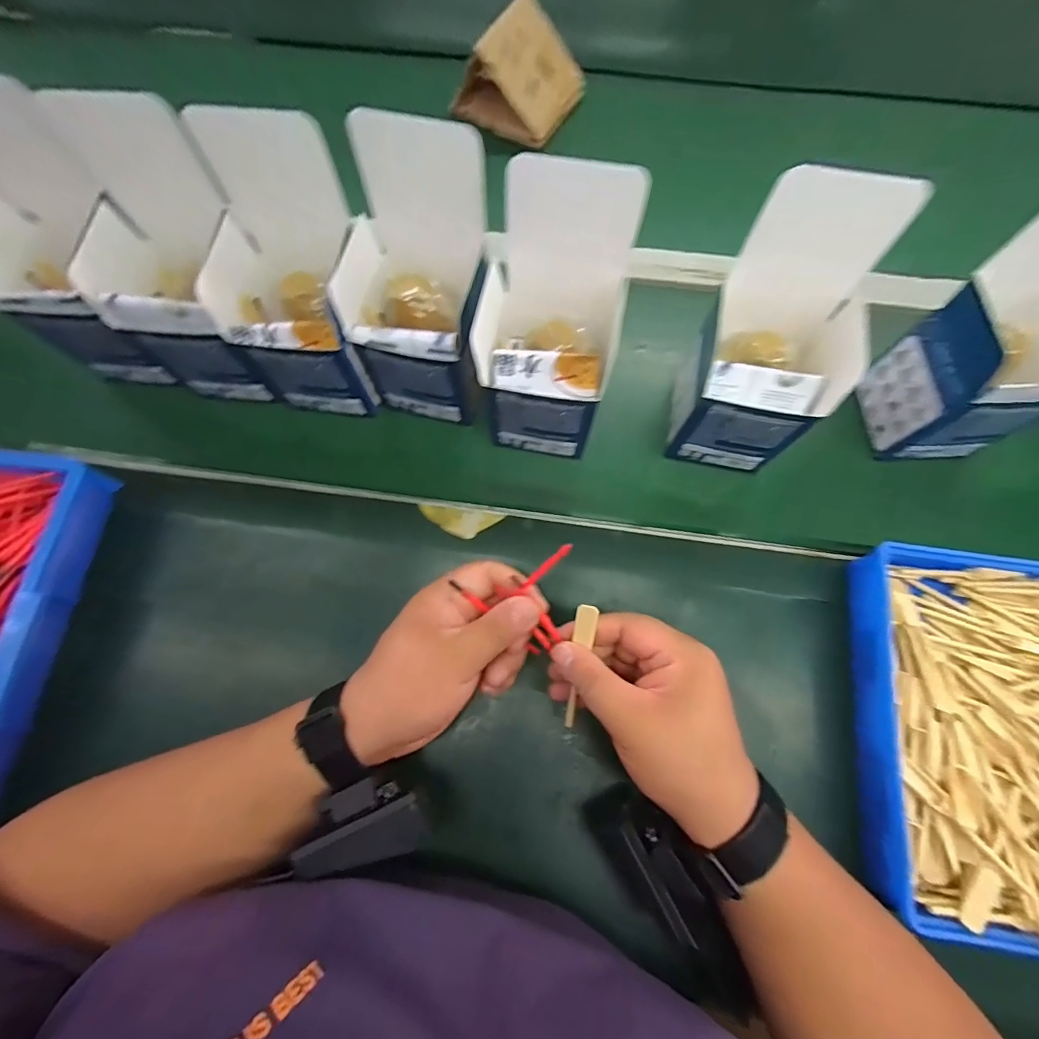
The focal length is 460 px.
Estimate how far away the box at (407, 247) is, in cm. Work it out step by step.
Endpoints: (419, 115), (393, 408)
Actual span ≈ 21.8 cm
Span in pixels = √((419 − 393)² + (408 − 115)²) = 294 px
Depth = focal length × actual span ÷ span in pixels = 460 × 21.8 ÷ 294 = 34.1 cm
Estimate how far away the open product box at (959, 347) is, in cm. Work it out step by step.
Endpoints: (1038, 216), (877, 457)
Actual span ≈ 20.6 cm
Span in pixels = √((1038 − 877)² + (457 − 216)²) = 290 px
Depth = focal length × actual span ÷ span in pixels = 460 × 20.6 ÷ 290 = 32.7 cm
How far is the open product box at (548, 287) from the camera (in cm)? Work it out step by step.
Endpoints: (582, 159), (523, 451)
Actual span ≈ 21.0 cm
Span in pixels = √((582 − 523)² + (451 − 159)²) = 298 px
Depth = focal length × actual span ÷ span in pixels = 460 × 21.0 ÷ 298 = 32.4 cm
